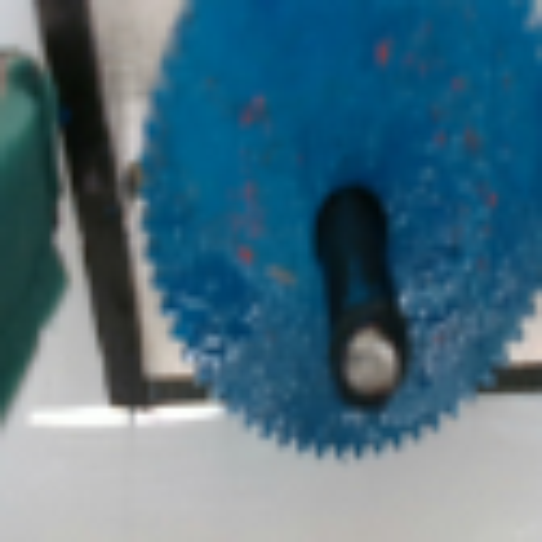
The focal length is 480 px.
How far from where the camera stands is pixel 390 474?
1.332ft

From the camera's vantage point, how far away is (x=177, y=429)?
0.387 metres

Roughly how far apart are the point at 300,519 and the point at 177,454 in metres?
0.129

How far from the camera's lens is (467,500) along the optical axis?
1.342 ft

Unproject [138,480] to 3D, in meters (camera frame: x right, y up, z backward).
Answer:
(-0.122, -0.189, -0.407)

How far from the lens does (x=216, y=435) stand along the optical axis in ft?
1.272

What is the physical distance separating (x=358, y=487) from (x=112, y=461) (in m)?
0.221

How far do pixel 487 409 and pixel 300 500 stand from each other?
18.4 centimetres

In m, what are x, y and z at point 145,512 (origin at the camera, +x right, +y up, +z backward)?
(-0.122, -0.228, -0.421)

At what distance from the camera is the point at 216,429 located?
1.265 ft

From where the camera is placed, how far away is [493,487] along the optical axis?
0.405m

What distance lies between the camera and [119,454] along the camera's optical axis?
0.400m

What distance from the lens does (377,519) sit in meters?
0.416

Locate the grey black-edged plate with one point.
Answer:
(100,325)

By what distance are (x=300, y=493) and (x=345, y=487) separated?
4.1 cm
